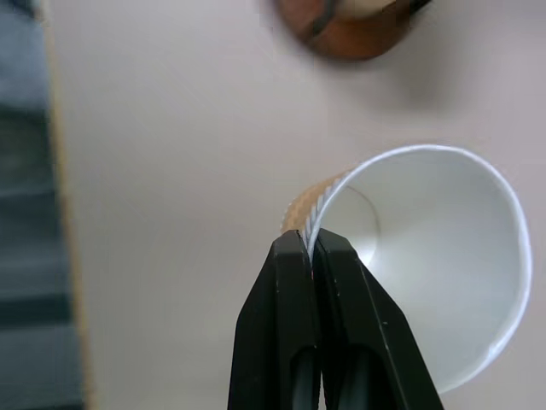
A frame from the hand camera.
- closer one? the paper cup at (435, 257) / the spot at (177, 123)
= paper cup at (435, 257)
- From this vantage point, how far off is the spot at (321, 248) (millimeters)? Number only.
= 79
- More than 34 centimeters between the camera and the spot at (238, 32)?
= no
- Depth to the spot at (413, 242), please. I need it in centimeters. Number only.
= 13.7
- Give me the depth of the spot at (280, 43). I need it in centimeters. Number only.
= 20.7
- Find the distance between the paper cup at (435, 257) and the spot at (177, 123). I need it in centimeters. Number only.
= 15.8
